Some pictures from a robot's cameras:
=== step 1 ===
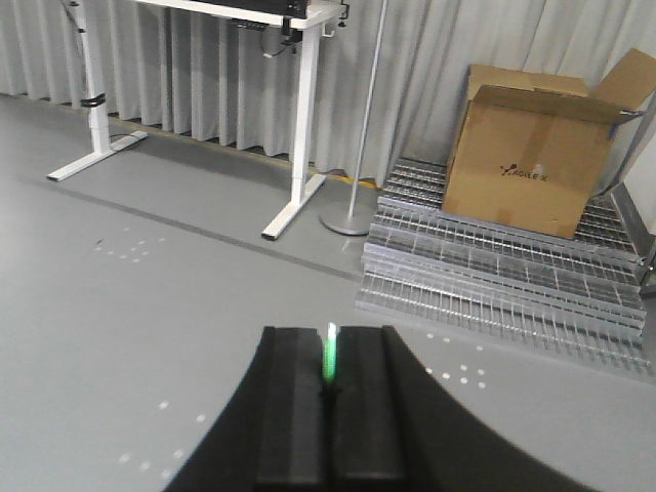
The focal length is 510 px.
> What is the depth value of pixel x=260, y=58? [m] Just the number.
2.45
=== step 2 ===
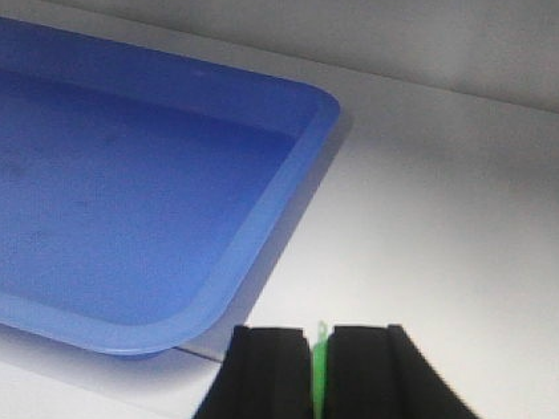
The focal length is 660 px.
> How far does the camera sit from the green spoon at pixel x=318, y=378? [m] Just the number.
0.10
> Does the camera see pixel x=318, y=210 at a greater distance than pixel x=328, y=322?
yes
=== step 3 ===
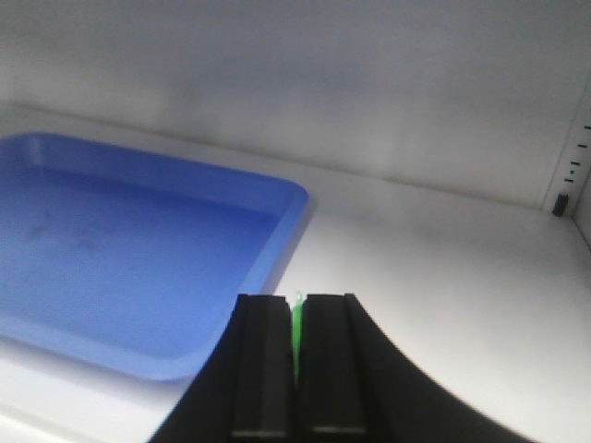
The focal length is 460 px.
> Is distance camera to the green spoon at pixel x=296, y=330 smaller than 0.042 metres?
no
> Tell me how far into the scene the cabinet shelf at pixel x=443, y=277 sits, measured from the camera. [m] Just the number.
0.38
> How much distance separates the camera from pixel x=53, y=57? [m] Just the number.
0.64
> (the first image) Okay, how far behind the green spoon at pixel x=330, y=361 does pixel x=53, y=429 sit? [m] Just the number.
1.12
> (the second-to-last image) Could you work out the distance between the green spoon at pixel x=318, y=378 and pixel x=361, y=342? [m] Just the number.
0.01
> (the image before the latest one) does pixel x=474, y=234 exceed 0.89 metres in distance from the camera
no
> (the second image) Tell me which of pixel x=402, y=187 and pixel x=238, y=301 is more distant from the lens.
pixel x=402, y=187
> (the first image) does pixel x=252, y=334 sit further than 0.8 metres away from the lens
yes
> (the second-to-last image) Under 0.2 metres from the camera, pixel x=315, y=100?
no
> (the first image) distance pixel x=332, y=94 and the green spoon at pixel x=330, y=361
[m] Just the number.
2.43
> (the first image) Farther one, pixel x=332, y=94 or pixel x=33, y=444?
pixel x=332, y=94
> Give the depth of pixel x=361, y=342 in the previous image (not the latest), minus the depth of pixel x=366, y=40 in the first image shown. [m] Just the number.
-2.19
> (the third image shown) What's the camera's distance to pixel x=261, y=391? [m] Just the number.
0.08
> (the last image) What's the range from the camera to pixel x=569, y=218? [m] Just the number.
0.51
